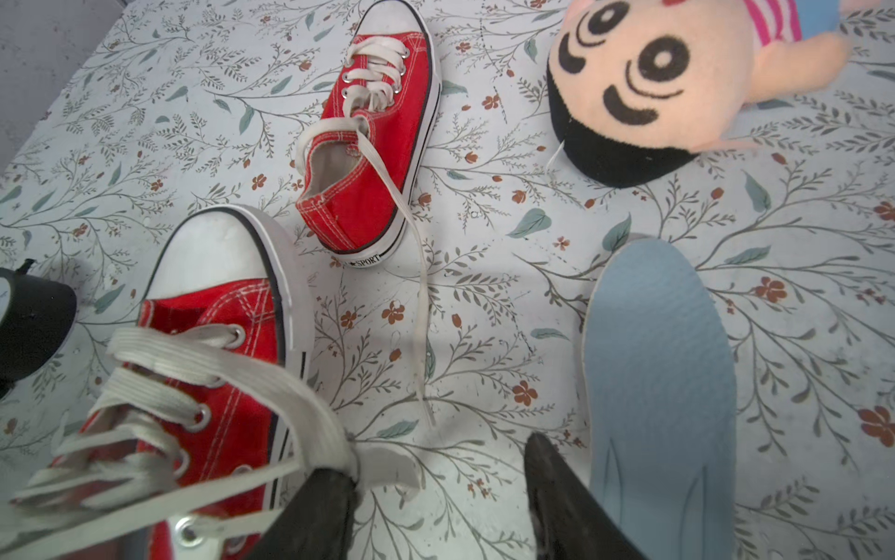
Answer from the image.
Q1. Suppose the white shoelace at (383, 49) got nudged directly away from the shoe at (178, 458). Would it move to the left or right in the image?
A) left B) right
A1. B) right

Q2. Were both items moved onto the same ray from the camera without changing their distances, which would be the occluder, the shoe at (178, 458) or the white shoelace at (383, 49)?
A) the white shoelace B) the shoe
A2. B) the shoe

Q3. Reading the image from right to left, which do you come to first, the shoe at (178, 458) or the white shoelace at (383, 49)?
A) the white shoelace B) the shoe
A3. A) the white shoelace

